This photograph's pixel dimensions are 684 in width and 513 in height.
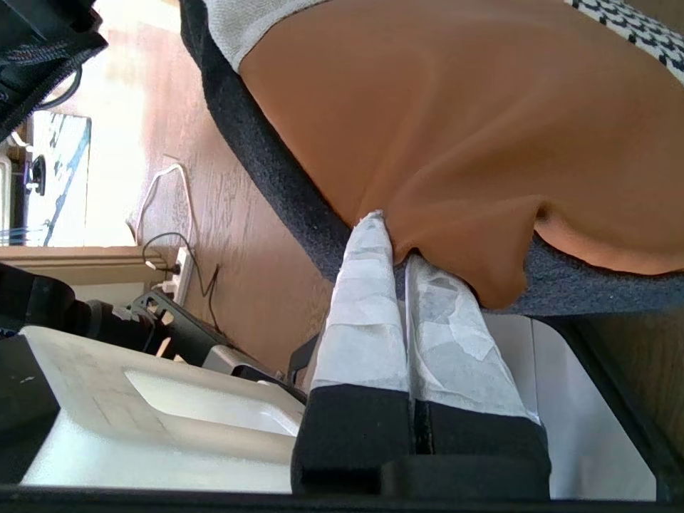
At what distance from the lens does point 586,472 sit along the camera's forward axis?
1.248 ft

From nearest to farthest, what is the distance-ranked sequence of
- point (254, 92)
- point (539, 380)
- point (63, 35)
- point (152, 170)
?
point (254, 92) < point (63, 35) < point (539, 380) < point (152, 170)

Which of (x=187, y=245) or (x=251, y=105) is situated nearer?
(x=251, y=105)

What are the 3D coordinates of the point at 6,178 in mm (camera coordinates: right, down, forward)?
(-2166, -505, 3003)

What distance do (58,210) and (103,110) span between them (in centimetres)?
83.3

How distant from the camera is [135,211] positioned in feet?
5.901

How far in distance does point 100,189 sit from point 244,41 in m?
2.134

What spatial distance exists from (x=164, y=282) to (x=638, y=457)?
1375 millimetres

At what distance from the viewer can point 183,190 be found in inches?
59.15

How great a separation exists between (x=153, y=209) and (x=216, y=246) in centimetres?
46.9

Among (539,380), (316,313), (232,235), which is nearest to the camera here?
(539,380)

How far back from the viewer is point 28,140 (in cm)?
300.9

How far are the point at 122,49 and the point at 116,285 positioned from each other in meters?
1.077

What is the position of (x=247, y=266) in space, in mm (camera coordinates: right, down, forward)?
(-250, 26, 1235)

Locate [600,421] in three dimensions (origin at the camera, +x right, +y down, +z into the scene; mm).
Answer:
(215, 137, 373)

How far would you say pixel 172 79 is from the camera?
155.1cm

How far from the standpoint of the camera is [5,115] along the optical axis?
13.42 inches

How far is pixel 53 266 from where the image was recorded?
129.7 centimetres

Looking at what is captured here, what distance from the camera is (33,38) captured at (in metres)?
0.311

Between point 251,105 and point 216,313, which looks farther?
point 216,313

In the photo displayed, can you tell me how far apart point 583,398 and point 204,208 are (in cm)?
122.2

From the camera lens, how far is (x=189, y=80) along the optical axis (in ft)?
4.809

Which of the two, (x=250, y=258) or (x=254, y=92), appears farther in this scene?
(x=250, y=258)
